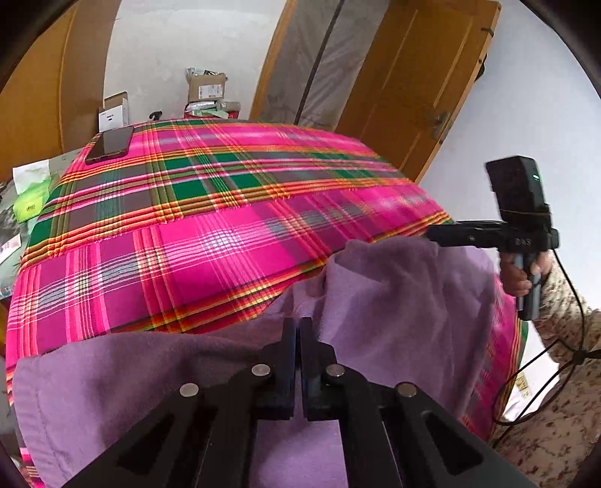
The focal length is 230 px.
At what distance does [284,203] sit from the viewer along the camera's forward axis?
278 mm

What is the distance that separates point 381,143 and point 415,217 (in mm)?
1258

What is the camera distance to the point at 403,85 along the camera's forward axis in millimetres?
1044

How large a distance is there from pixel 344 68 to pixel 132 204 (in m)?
2.01

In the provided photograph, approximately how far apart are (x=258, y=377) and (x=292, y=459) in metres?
0.08

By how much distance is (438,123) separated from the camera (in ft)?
2.95

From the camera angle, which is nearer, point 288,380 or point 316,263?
point 288,380

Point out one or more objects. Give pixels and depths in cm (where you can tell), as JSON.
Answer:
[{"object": "purple garment", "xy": [394, 300], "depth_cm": 18.3}, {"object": "pink plaid cover", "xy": [210, 225], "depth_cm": 21.6}, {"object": "wooden door", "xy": [421, 83], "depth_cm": 91.6}, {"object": "dark phone", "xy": [111, 143]}]

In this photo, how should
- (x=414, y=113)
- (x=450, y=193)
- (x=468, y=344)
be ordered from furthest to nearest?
(x=450, y=193) > (x=414, y=113) > (x=468, y=344)

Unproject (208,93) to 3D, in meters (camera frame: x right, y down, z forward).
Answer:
(-0.476, -0.901, 0.913)

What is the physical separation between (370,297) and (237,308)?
0.10 meters

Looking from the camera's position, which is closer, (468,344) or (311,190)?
(468,344)

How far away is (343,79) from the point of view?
1.46 metres

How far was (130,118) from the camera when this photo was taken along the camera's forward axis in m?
0.87

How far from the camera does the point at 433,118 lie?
3.017ft

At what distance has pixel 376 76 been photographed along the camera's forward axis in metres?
1.25

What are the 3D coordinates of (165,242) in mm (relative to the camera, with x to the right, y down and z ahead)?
(-121, -19, 186)

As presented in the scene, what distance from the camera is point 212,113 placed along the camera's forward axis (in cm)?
89.5
